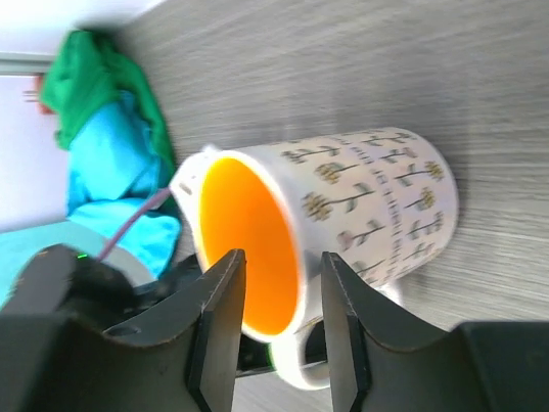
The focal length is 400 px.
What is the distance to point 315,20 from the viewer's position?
0.275m

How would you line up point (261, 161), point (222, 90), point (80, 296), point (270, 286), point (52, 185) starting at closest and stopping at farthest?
point (261, 161) → point (270, 286) → point (80, 296) → point (222, 90) → point (52, 185)

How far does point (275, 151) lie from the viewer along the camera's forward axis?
0.166 meters

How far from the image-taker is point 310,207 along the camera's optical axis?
14.9cm

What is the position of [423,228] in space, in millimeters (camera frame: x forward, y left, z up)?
(191, -72, -11)

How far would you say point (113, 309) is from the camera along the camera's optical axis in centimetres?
25.4

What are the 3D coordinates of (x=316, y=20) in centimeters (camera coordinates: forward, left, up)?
(27.4, -2.9, 12.7)

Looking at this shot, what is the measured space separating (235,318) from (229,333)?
0.011 m

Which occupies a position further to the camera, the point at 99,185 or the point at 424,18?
the point at 99,185

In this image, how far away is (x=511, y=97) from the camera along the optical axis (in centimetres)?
19.2

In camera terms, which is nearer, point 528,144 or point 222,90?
point 528,144

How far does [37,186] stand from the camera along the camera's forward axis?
681 mm

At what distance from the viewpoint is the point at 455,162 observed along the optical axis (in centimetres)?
22.0

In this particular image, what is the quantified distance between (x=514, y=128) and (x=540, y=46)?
38 millimetres

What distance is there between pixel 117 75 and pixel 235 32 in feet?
0.682

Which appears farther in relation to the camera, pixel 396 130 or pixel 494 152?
pixel 396 130

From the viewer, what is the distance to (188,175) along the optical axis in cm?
29.9

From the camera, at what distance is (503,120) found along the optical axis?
19.7 cm

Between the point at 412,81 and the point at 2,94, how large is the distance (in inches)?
25.95

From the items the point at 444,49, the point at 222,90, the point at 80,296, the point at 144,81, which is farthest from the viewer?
the point at 144,81

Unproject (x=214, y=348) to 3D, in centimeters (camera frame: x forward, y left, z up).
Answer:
(8.8, 1.3, -3.1)

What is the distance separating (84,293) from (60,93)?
0.323m
